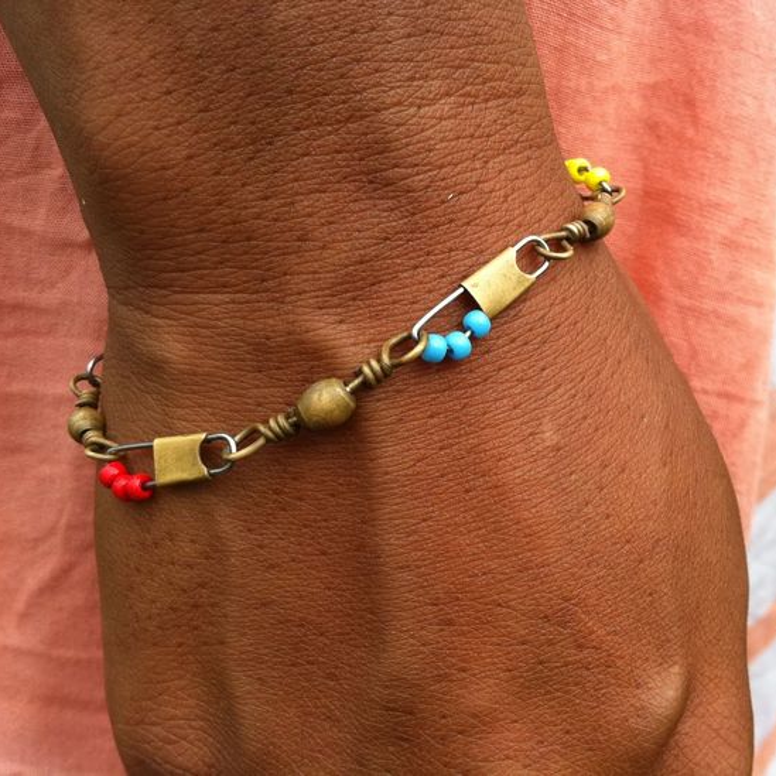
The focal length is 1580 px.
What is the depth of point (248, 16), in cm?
17.2
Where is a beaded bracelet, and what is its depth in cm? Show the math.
Location: (369, 375)
Endpoints: (102, 481), (624, 192)
Apparent size = √((624 - 102)² + (481 - 192)²) = 597 px
Actual size ≈ 6.9 cm
Depth = focal length · actual size / apparent size = 1580 · 6.9 / 597 = 18.3 cm
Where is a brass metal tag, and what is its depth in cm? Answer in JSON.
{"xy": [498, 283], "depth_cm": 18.4}
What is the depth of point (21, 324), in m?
0.22
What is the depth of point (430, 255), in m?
0.18
